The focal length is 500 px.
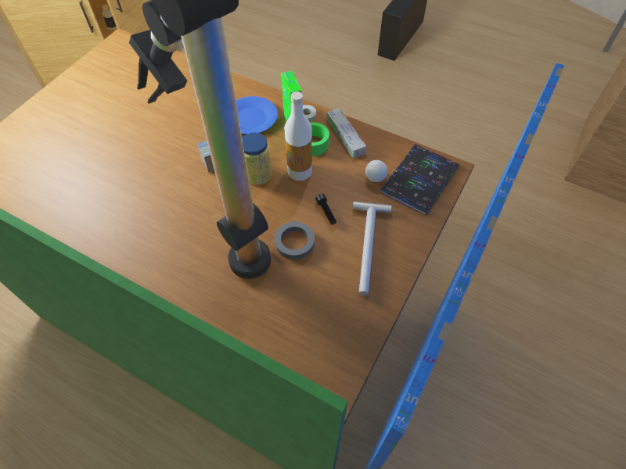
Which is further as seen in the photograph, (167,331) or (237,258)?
(237,258)

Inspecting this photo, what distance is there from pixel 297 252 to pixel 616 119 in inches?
70.06

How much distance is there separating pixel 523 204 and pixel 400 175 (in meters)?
1.342

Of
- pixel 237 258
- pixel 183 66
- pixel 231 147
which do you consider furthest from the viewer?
pixel 183 66

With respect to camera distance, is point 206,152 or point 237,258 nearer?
point 237,258

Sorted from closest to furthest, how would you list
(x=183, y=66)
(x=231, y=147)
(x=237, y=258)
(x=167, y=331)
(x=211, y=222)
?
(x=231, y=147)
(x=167, y=331)
(x=237, y=258)
(x=211, y=222)
(x=183, y=66)

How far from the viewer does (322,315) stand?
1294 millimetres

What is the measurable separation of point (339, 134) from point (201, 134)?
17.78 inches

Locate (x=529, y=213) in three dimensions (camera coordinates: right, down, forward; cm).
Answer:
(110.3, -10.6, 256.2)

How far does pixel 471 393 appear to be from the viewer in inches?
81.37

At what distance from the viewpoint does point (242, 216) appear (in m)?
1.151

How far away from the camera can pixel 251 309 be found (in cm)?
130.5

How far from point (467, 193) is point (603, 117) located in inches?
27.51

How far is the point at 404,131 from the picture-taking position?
9.459ft

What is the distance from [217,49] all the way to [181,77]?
15.28 inches

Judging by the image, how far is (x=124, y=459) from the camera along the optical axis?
1937 mm

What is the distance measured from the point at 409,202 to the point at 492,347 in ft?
3.392

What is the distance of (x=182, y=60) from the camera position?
6.086ft

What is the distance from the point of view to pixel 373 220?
56.21 inches

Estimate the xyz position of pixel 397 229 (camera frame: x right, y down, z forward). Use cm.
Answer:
(24.3, -1.5, 143.9)

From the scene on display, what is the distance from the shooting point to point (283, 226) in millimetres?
1418

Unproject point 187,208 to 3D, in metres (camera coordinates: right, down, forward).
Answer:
(-0.371, -0.077, 1.484)
